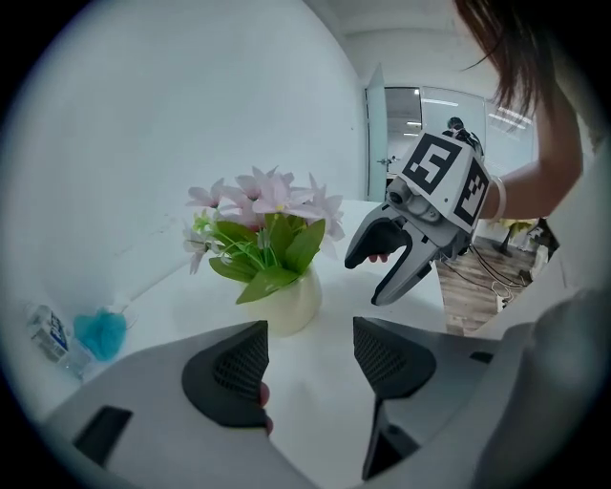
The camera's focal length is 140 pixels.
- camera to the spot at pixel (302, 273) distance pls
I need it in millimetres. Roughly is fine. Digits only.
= 150
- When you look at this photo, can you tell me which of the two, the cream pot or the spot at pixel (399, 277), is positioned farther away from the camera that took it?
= cream pot
